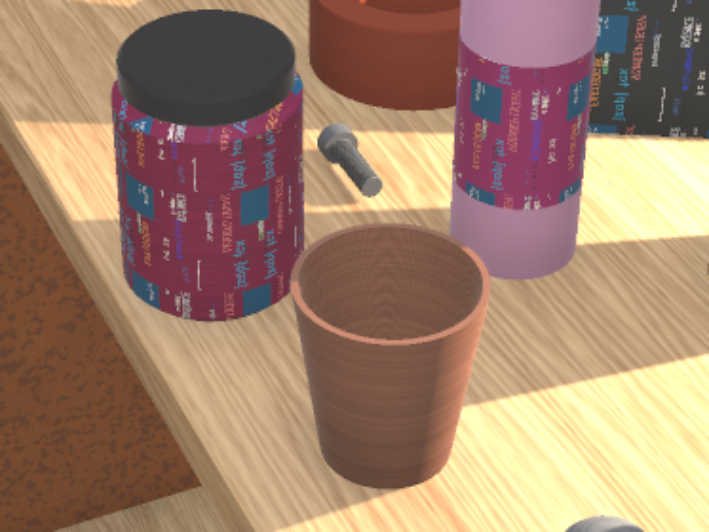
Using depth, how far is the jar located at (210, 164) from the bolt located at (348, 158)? 0.153m
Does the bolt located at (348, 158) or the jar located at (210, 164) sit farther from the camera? the bolt
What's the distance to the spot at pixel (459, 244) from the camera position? 0.780m
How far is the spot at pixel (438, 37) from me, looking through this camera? 0.992m
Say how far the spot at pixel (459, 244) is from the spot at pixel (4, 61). 0.376m
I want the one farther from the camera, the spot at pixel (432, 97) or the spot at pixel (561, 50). the spot at pixel (432, 97)
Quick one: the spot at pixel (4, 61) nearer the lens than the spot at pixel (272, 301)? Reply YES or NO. NO
